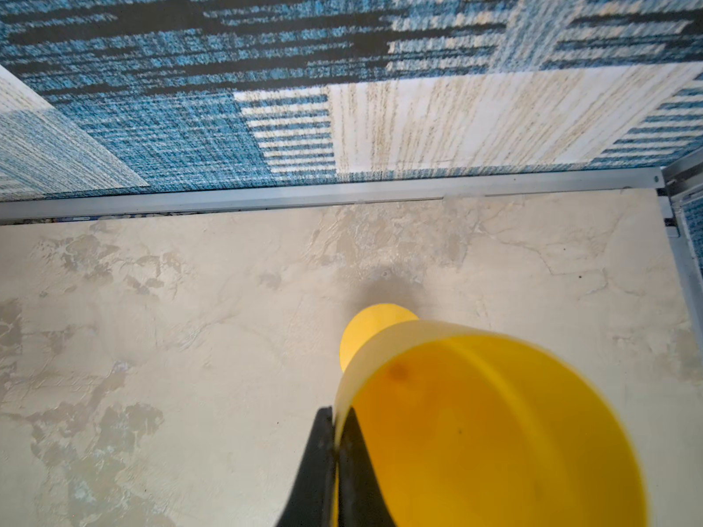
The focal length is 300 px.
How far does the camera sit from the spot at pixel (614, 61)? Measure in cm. Around 20.4 centimeters
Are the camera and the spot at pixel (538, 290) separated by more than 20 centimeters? Yes
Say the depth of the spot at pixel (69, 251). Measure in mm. Around 297 millimeters
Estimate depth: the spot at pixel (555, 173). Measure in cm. Around 31.9 centimeters
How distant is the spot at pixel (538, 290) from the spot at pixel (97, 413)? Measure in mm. Around 421 millimeters
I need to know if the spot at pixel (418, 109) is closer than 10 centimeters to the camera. No
